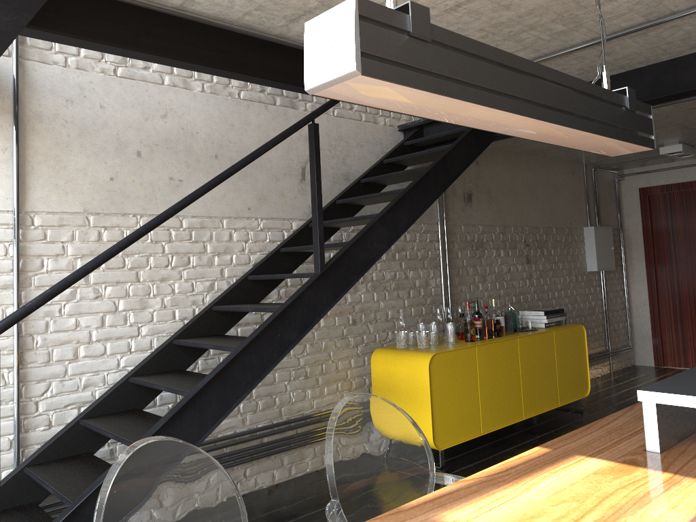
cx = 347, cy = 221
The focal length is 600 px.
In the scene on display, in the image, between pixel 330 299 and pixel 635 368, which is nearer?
pixel 330 299

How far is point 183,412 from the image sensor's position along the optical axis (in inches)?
99.8

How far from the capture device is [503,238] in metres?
5.87

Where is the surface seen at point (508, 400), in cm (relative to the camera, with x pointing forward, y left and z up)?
(457, -122, -136)

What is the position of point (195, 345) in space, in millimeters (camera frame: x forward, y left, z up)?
(3072, 779, -632)

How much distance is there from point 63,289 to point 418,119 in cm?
355

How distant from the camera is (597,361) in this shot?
6.92m

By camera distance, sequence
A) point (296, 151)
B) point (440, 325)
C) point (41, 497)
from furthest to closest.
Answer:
1. point (440, 325)
2. point (296, 151)
3. point (41, 497)

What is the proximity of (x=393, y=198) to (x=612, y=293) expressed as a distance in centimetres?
457

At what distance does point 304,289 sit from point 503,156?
3630 millimetres

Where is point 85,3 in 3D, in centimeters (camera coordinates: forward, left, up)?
(230, 100, 83)

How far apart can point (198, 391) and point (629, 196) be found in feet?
22.0

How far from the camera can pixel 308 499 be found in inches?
142

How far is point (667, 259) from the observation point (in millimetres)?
7363

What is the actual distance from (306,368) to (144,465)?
270 centimetres

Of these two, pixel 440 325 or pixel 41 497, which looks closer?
pixel 41 497

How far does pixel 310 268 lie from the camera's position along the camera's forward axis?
167 inches

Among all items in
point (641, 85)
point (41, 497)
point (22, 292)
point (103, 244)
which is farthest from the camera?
point (641, 85)

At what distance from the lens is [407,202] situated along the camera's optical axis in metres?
3.61

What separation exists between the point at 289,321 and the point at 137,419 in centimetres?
84

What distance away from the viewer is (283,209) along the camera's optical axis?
4116mm

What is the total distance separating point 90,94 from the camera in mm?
3307
